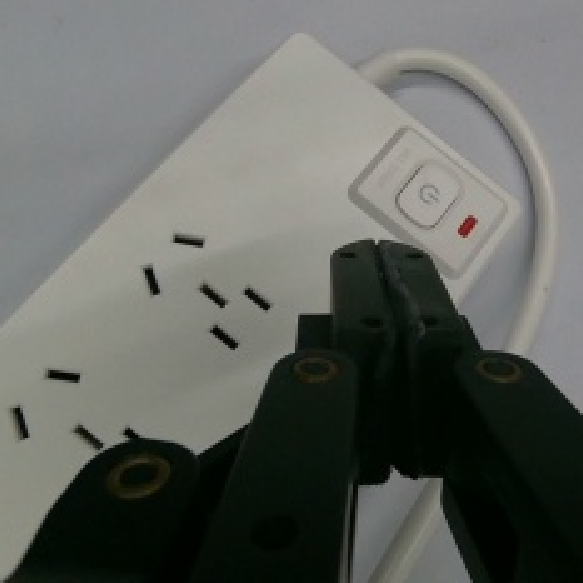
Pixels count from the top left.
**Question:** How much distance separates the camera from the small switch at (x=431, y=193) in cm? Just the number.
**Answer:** 15.1

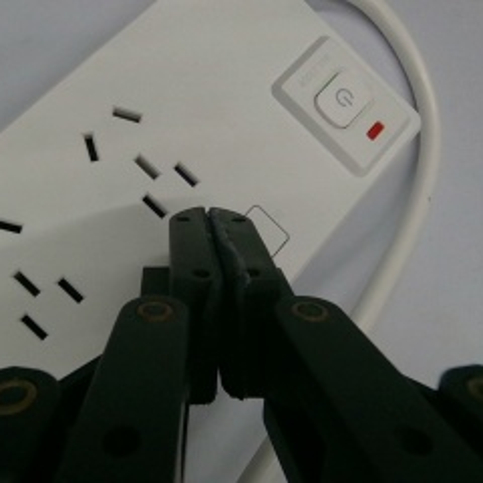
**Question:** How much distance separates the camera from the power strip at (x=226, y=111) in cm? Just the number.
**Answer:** 12.8

